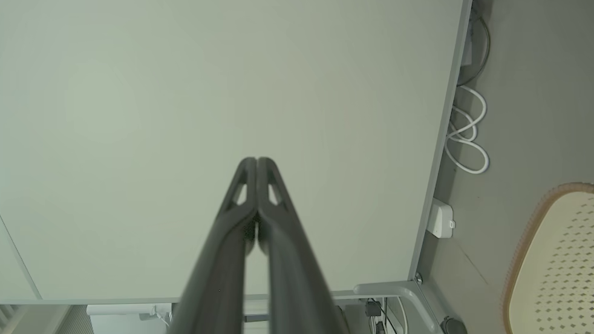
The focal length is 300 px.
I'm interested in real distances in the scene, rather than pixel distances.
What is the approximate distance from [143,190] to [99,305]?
583 mm

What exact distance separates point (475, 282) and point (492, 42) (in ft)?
1.84

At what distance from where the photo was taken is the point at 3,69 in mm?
526

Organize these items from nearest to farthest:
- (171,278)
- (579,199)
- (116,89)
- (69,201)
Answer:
(579,199) → (116,89) → (69,201) → (171,278)

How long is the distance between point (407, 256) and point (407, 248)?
0.03 metres

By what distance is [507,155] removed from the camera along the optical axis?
0.65 m

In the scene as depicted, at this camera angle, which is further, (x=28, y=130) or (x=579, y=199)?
(x=28, y=130)

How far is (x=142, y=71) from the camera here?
0.57 m

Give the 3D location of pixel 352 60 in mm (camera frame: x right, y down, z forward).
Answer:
(115, -225, 628)

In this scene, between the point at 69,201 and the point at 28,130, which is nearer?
the point at 28,130

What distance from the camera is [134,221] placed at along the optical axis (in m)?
0.74

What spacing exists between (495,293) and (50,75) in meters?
1.08

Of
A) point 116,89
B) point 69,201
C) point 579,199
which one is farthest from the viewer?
point 69,201

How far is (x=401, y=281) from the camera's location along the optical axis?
0.97 metres

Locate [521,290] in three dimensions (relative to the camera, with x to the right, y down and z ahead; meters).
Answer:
(0.322, 0.177, 0.460)

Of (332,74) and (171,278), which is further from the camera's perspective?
(171,278)

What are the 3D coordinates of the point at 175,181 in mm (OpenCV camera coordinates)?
(-302, 37, 708)

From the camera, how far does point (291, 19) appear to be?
573mm

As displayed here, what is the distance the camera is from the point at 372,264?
91.8 cm

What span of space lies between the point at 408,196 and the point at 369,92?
0.31 metres

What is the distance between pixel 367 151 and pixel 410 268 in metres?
0.44

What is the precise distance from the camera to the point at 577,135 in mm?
498

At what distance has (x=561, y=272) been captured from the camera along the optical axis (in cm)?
44.8
